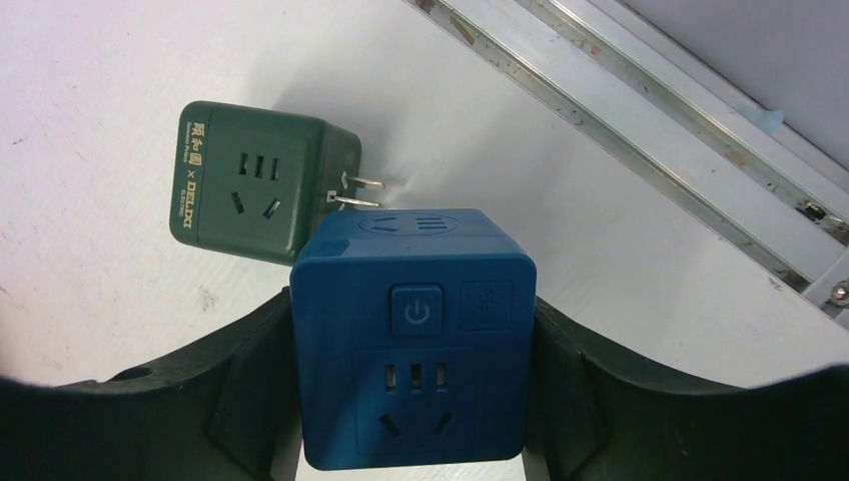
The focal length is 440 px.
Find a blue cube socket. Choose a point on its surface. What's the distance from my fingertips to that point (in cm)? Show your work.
Where the fingertips would meet: pixel (412, 293), depth ≈ 14.9 cm
Blue cube socket: pixel (410, 332), depth ≈ 10.0 cm
Ahead = object depth − fingertip depth = 10.0 − 14.9 = -4.9 cm
Right of the fingertips ≈ 0.1 cm
Down from the fingertips ≈ 0.3 cm
Distance = √(ahead² + right² + down²) = √((-4.9)² + 0.1² + 0.3²) = 4.9 cm
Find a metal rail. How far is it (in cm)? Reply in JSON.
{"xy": [641, 131], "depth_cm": 20.6}
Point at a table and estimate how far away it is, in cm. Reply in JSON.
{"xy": [80, 302], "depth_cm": 24.1}
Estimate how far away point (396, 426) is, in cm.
10.5
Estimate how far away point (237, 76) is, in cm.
21.6
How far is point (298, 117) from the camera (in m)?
0.158
